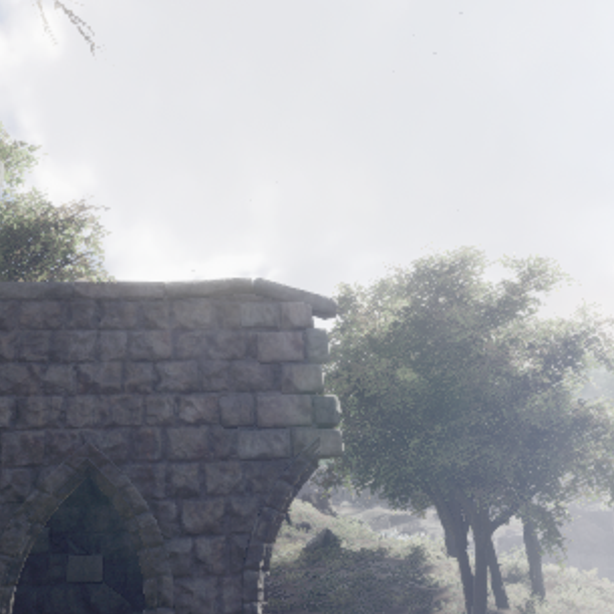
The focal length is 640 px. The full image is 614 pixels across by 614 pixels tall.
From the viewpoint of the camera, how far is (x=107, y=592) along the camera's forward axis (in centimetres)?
1032

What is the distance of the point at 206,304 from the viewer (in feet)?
29.5

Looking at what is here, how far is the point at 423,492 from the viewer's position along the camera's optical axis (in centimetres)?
1983

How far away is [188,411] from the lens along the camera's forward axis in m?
8.49

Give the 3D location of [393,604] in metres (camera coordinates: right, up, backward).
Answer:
(2.54, -8.99, -22.15)

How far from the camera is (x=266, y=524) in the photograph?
828cm

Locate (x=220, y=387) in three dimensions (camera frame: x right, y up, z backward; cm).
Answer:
(-118, -98, -868)

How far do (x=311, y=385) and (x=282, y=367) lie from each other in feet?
1.45

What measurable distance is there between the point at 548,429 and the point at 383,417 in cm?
413

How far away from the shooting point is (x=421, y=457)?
16.7 meters

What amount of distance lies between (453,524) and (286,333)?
11.7 metres

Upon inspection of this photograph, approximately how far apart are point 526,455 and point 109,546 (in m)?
9.90

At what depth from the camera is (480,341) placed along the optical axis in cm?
1763

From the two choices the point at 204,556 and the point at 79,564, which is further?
the point at 79,564

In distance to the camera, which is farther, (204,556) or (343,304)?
(343,304)

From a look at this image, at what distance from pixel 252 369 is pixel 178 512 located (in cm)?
195

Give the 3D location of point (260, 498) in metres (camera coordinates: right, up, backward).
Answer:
(-0.62, -2.26, -8.38)

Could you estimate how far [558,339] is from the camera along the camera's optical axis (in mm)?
16975

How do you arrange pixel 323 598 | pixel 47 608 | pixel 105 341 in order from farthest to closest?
pixel 323 598 → pixel 47 608 → pixel 105 341

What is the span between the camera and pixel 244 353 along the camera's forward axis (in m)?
8.89

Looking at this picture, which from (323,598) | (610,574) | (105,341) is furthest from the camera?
(610,574)

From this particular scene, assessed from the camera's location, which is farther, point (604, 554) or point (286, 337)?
point (604, 554)

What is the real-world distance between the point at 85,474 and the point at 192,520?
4.65 feet
